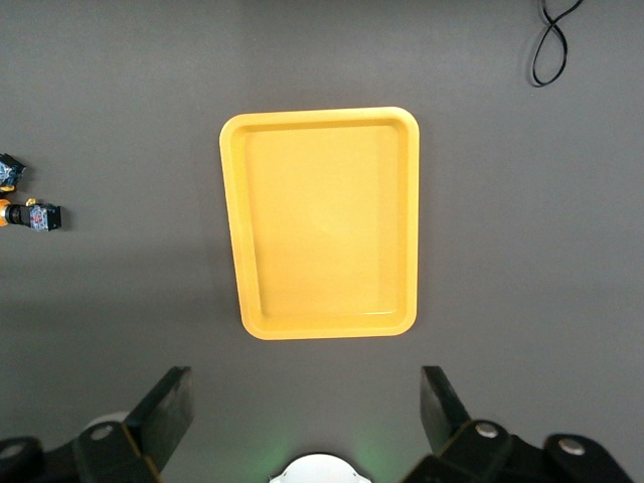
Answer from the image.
What distance separates the yellow tray seen at (322,220) from the camera?
57.5 cm.
I need the actual distance from the yellow tray seen at (322,220) to the point at (71,236), not the on-screen one.
38.8 cm.
For this image, determine the depth of the point at (41,370).
66.4 cm.
Give the depth of the point at (422,136) relative to the camera.
53.7 cm.
Would you say the point at (434,229) sits under 94 cm away from the camera?
Yes.
The point at (52,239) is how far from the point at (422,136)?
57.7 cm.
What's the camera depth reading for the point at (132,282)?
61.3 cm.
